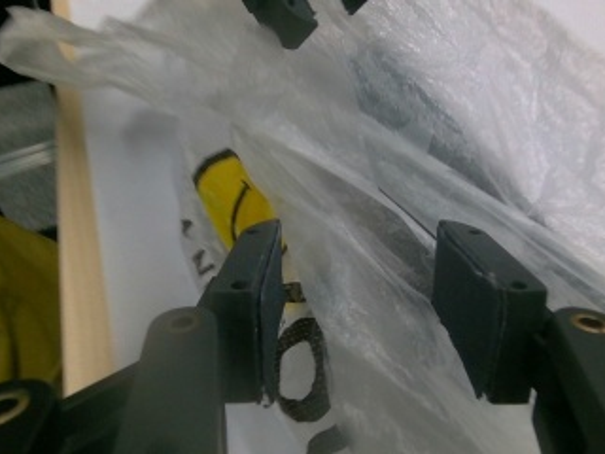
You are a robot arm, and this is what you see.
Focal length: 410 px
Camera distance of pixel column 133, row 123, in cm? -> 28.9 centimetres
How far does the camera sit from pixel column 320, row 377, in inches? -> 6.8 inches
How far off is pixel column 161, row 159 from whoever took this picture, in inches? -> 10.4 inches
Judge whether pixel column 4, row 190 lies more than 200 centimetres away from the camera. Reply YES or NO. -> NO
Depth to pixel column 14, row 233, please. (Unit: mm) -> 342 millimetres
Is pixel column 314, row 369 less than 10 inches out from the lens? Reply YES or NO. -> YES
